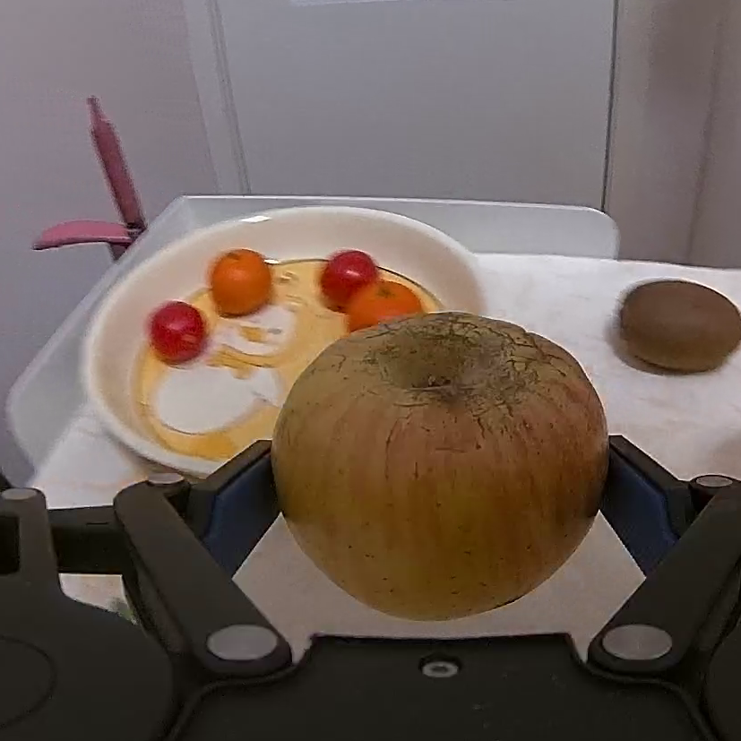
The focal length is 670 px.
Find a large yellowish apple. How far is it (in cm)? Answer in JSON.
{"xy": [442, 447], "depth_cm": 11.1}
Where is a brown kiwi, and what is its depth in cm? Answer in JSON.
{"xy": [681, 326], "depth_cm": 30.1}
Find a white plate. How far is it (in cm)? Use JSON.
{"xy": [402, 245], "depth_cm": 36.9}
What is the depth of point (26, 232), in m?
0.80
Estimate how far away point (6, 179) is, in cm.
74.5
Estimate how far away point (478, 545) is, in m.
0.11
